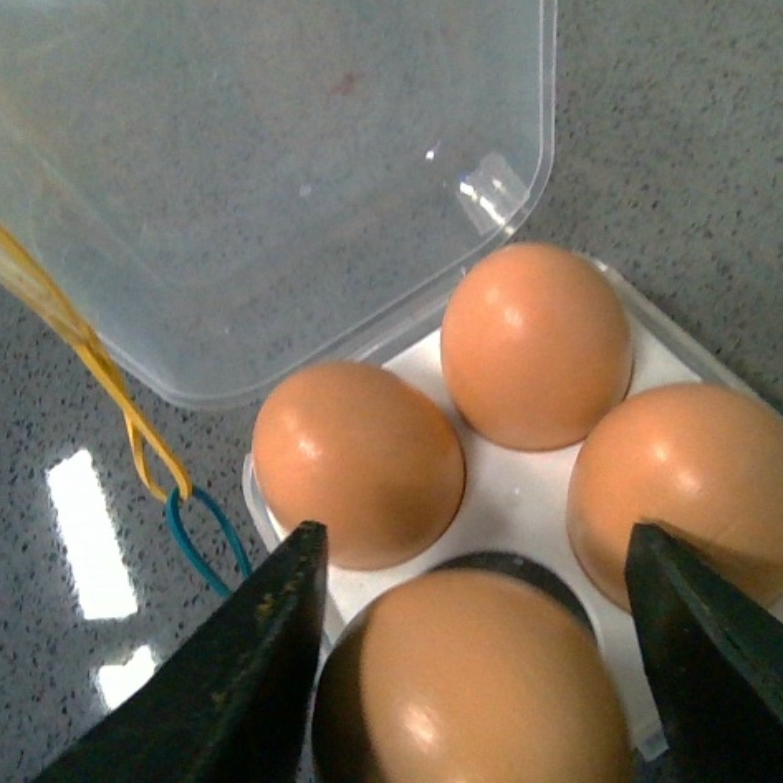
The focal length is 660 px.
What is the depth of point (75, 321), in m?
0.111
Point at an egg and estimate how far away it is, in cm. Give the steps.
Location: (358, 456)
Opposite edges: (267, 400), (446, 526)
Apparent size = sqrt((446 - 267)^2 + (526 - 400)^2) = 219 px
Physical size ≈ 4.4 cm
Distance from the camera = focal length * physical size / apparent size = 660 * 4.4 / 219 = 13.3 cm
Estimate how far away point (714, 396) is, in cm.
10.8
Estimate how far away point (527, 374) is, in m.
0.128
